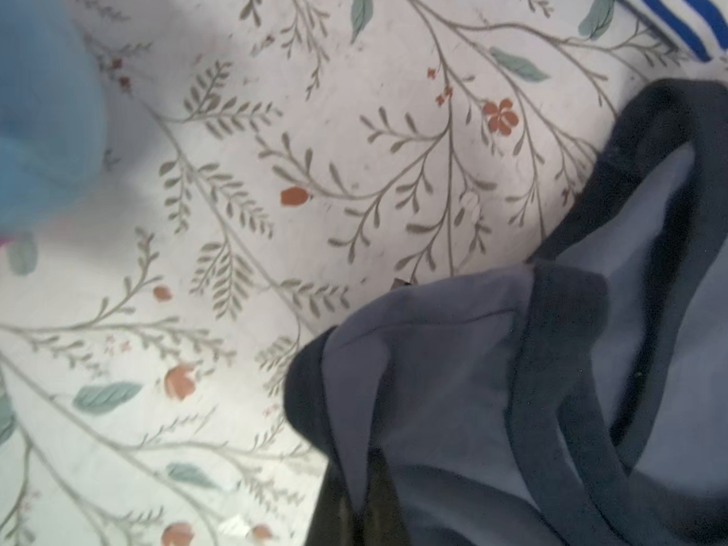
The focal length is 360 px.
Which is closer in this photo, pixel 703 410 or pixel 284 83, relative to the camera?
pixel 284 83

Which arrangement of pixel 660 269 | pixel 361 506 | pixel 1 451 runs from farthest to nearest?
pixel 660 269 → pixel 1 451 → pixel 361 506

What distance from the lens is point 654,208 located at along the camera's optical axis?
14.5 cm

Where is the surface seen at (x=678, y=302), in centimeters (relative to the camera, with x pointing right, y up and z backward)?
(13.0, -1.1, -14.8)

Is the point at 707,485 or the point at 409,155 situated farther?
the point at 707,485

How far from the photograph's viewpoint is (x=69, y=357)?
131 millimetres

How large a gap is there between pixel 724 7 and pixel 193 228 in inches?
8.30

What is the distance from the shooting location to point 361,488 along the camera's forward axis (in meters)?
0.08

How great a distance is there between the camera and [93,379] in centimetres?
13.2

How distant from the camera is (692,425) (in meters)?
0.16

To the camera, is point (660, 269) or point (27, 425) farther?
point (660, 269)

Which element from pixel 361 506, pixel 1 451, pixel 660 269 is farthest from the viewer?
pixel 660 269

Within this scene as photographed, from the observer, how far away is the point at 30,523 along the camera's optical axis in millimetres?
131

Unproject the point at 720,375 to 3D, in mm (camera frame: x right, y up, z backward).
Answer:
(162, -43, -163)

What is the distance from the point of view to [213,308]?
0.14 metres

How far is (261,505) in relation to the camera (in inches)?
5.63

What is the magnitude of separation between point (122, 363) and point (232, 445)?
0.05 m

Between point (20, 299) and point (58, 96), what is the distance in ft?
0.26

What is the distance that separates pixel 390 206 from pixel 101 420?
0.434 feet

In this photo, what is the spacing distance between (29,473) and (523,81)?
0.24 m

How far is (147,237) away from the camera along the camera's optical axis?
5.22 inches

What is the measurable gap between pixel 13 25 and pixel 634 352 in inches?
8.86

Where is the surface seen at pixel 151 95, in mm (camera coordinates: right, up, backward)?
(-78, 61, -131)
